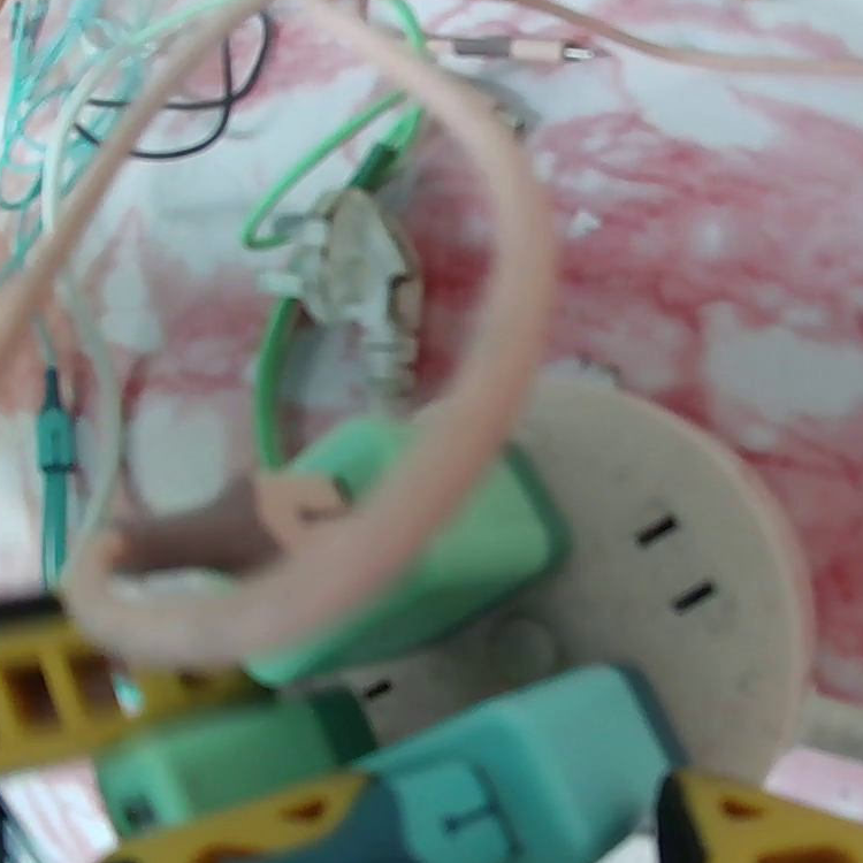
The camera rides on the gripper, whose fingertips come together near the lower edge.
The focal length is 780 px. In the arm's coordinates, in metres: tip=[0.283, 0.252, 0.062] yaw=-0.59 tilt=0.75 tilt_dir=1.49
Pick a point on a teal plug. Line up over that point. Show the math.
Teal plug: at (539, 762)
Going straight down, the gripper lands at: (543, 823)
Offset right in the picture ~ 0.003 m
Offset up in the picture ~ 0.010 m
Picture right, in the arm's axes = (cos(yaw), sin(yaw)) = (cos(-0.59), sin(-0.59)) = (0.831, -0.556)
Picture up, in the arm's axes = (-sin(yaw), cos(yaw)) = (0.556, 0.831)
Move = offset right * picture right + offset up * picture up = 0.003 * (0.831, -0.556) + 0.010 * (0.556, 0.831) = (0.008, 0.007) m
Target = tip + move = (0.283, 0.252) + (0.008, 0.007) = (0.291, 0.259) m
Distance to move = sqrt(0.008**2 + 0.007**2) = 0.011 m
Lined up already (within 0.02 m)? 0.011 < 0.02, so yes
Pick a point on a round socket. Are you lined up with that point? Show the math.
Round socket: at (688, 537)
Going straight down, the gripper lands at: (543, 823)
Offset right in the picture ~ 0.011 m
Offset up in the picture ~ 0.037 m
Picture right, in the arm's axes = (cos(yaw), sin(yaw)) = (cos(-0.59), sin(-0.59)) = (0.831, -0.556)
Picture up, in the arm's axes = (-sin(yaw), cos(yaw)) = (0.556, 0.831)
Move = offset right * picture right + offset up * picture up = 0.011 * (0.831, -0.556) + 0.037 * (0.556, 0.831) = (0.030, 0.025) m
Target = tip + move = (0.283, 0.252) + (0.030, 0.025) = (0.313, 0.277) m
Distance to move = sqrt(0.030**2 + 0.025**2) = 0.039 m
Lined up (within 0.02 m)? 0.039 >= 0.02, so no
